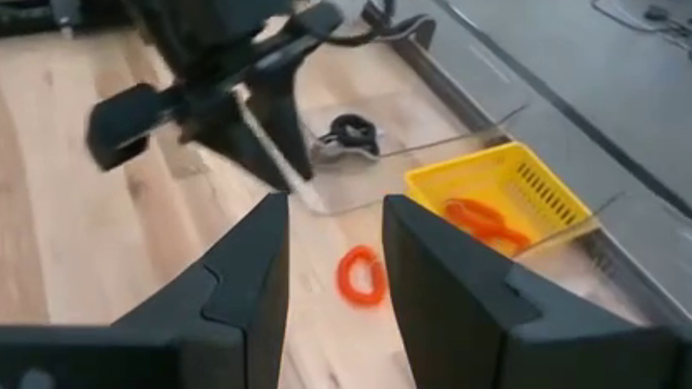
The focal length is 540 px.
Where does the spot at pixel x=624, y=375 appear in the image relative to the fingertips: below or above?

In the image, the spot at pixel x=624, y=375 is below the fingertips.

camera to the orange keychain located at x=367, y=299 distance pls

Looks like 46.6 centimetres.

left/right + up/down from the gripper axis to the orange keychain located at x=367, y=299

You'd move 6.0 centimetres to the right and 25.3 centimetres down.

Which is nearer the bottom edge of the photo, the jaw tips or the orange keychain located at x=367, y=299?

The orange keychain located at x=367, y=299 is nearer the bottom of the photo than the jaw tips.

